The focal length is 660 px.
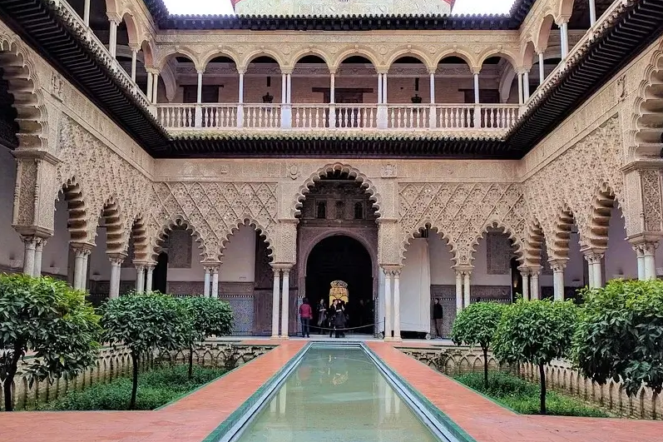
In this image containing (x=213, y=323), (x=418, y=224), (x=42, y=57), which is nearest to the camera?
(x=42, y=57)

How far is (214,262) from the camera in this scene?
14373 mm

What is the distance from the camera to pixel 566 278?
15993mm

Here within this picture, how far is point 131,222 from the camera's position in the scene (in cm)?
1319

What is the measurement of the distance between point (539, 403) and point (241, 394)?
408cm

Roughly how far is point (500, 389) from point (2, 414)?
21.1 ft

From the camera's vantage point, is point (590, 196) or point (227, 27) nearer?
point (590, 196)

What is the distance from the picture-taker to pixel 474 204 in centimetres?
1437

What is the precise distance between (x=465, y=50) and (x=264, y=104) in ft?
15.1

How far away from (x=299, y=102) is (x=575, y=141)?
23.6ft

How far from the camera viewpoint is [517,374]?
34.7 ft

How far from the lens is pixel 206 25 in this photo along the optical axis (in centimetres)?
1453

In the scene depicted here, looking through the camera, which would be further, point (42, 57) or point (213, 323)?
point (213, 323)

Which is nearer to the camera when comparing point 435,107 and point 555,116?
point 555,116

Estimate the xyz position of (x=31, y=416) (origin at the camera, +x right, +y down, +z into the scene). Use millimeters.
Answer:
(-2041, 1328, 4487)

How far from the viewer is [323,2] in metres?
18.5

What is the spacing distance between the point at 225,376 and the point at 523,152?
949 centimetres

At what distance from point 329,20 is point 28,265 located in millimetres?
8364

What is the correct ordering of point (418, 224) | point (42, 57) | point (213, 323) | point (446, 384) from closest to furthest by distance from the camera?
point (446, 384)
point (42, 57)
point (213, 323)
point (418, 224)

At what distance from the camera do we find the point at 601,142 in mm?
9976

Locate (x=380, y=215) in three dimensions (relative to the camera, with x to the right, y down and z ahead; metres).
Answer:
(1.07, -0.13, 14.35)

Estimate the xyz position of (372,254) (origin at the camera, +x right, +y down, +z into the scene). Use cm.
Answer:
(101, 82, 1634)

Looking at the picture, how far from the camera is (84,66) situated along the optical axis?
32.1 feet
